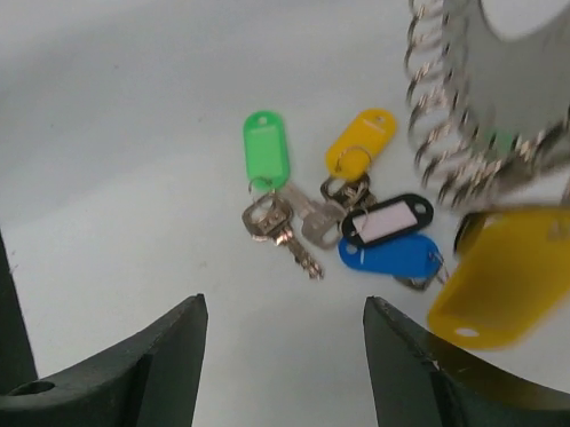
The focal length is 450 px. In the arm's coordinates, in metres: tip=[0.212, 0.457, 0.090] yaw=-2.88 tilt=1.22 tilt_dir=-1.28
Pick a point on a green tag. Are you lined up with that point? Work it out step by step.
Green tag: pixel (263, 131)
Spot straight below the gripper: (298, 339)
Offset right in the picture ≈ -0.017 m
Offset up in the picture ≈ 0.112 m
Picture right, in the arm's axes = (cos(yaw), sin(yaw)) = (cos(-2.88), sin(-2.88)) = (-0.966, -0.259)
Picture up, in the arm's axes = (-sin(yaw), cos(yaw)) = (0.259, -0.966)
Move = offset right × picture right + offset up × picture up = -0.017 × (-0.966, -0.259) + 0.112 × (0.259, -0.966) = (0.045, -0.104) m
Goal = tip + move = (0.212, 0.457) + (0.045, -0.104) = (0.257, 0.353) m
Distance to move = √(0.045² + (-0.104)²) = 0.113 m
Lined up (within 0.02 m)? 0.113 ≥ 0.02, so no
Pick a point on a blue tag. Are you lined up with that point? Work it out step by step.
Blue tag: pixel (411, 257)
Spot straight below the gripper: (298, 339)
Offset right in the picture ≈ 0.056 m
Offset up in the picture ≈ 0.038 m
Picture right, in the arm's axes = (cos(yaw), sin(yaw)) = (cos(-2.88), sin(-2.88)) = (-0.966, -0.259)
Picture up, in the arm's axes = (-sin(yaw), cos(yaw)) = (0.259, -0.966)
Move = offset right × picture right + offset up × picture up = 0.056 × (-0.966, -0.259) + 0.038 × (0.259, -0.966) = (-0.044, -0.051) m
Goal = tip + move = (0.212, 0.457) + (-0.044, -0.051) = (0.168, 0.406) m
Distance to move = √((-0.044)² + (-0.051)²) = 0.067 m
Lined up (within 0.02 m)? 0.067 ≥ 0.02, so no
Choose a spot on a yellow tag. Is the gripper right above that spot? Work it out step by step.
Yellow tag: pixel (372, 128)
Spot straight below the gripper: (298, 339)
Offset right in the picture ≈ 0.042 m
Offset up in the picture ≈ 0.110 m
Picture right, in the arm's axes = (cos(yaw), sin(yaw)) = (cos(-2.88), sin(-2.88)) = (-0.966, -0.259)
Picture up, in the arm's axes = (-sin(yaw), cos(yaw)) = (0.259, -0.966)
Move = offset right × picture right + offset up × picture up = 0.042 × (-0.966, -0.259) + 0.110 × (0.259, -0.966) = (-0.012, -0.117) m
Goal = tip + move = (0.212, 0.457) + (-0.012, -0.117) = (0.200, 0.340) m
Distance to move = √((-0.012)² + (-0.117)²) = 0.118 m
Lined up (within 0.02 m)? 0.118 ≥ 0.02, so no
